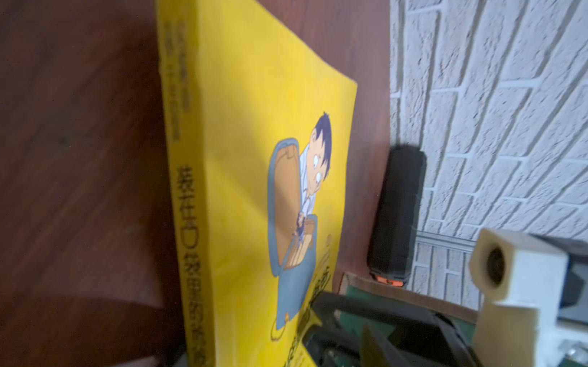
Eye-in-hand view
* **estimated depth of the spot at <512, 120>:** 0.445 m
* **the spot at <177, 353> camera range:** 0.074 m
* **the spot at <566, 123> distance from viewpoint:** 0.421 m
